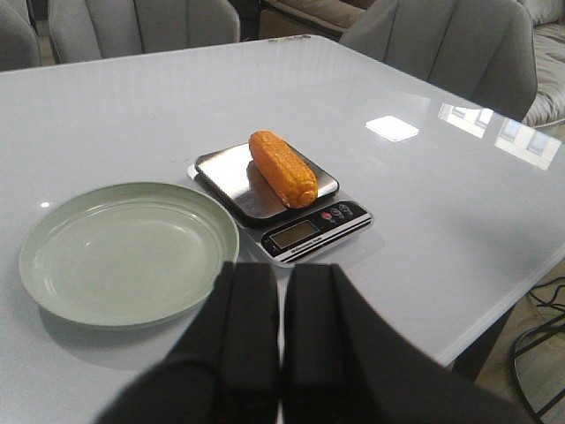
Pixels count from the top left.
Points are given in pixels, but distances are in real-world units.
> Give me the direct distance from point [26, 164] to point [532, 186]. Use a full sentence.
The 3D distance between point [26, 164] and point [532, 186] comes to 703 millimetres.
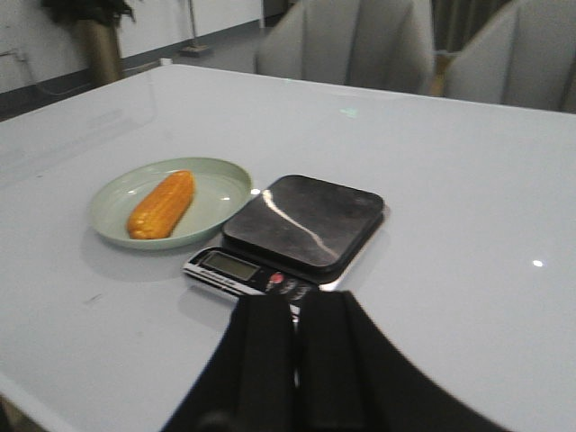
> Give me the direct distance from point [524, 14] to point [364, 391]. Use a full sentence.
The 3D distance between point [524, 14] and point [364, 391] comes to 1154 millimetres.
